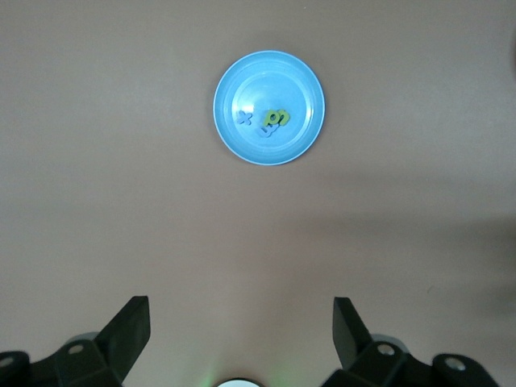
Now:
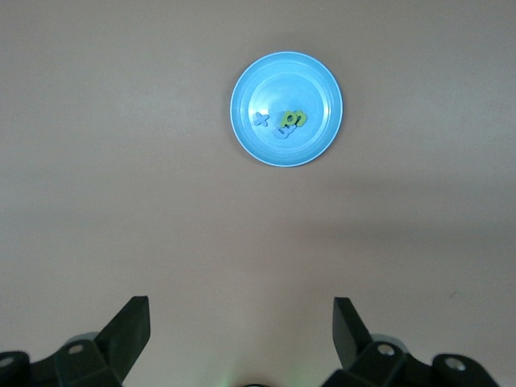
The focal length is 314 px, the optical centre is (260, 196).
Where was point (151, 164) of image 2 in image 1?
[134, 161]
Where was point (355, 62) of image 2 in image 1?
[337, 62]
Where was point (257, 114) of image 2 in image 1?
[240, 112]
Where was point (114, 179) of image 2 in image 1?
[96, 176]
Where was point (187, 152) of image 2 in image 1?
[170, 150]
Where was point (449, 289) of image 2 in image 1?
[427, 284]
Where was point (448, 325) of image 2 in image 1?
[426, 319]
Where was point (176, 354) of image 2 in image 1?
[161, 350]
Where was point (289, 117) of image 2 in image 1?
[272, 116]
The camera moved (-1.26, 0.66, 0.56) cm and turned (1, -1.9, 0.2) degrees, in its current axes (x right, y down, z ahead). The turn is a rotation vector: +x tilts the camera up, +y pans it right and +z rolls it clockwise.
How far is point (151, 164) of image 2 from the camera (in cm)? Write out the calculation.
Match in image 1: (134, 161)
Lens distortion: small
With the camera's turn undone = (134, 161) rotated by (-1, 1.9, -0.2) degrees = (146, 167)
Disparity in x = 146 − 151 = -5 px, too small to triangulate
Depth by eye ≈ 61.1 cm
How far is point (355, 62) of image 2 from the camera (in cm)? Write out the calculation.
Match in image 1: (337, 62)
Lens distortion: small
With the camera's turn undone = (337, 62) rotated by (-1, 1.9, -0.2) degrees = (347, 67)
Disparity in x = 347 − 355 = -8 px, too small to triangulate
Depth by eye ≈ 55.5 cm
